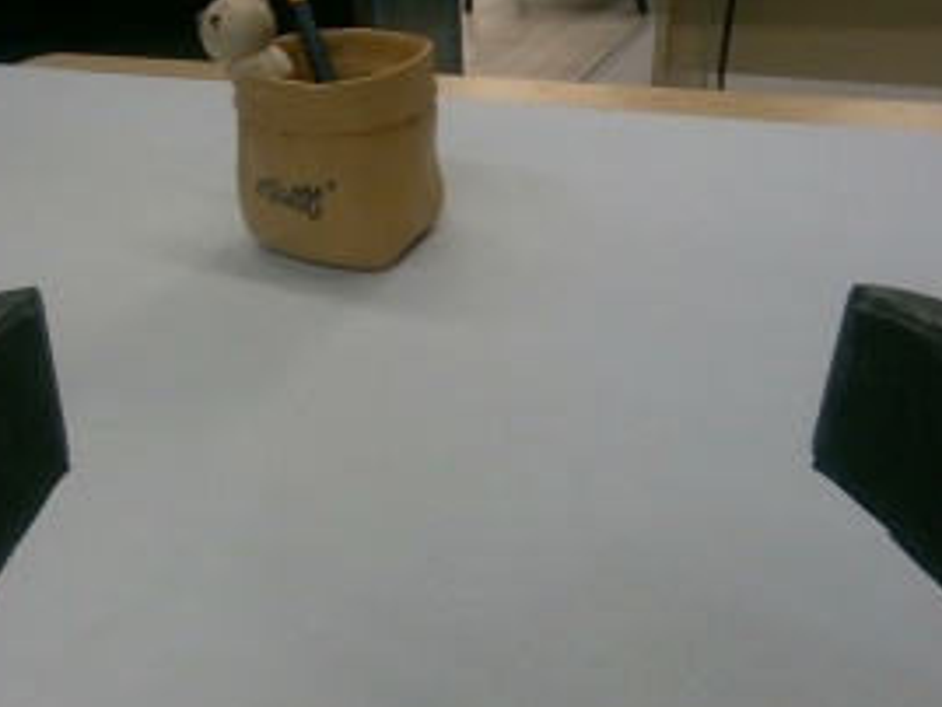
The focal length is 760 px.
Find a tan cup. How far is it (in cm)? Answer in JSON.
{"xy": [337, 155], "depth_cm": 27.7}
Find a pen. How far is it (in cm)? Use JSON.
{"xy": [309, 33], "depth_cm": 30.6}
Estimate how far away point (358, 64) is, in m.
0.320
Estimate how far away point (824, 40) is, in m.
1.353
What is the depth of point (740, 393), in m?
0.221
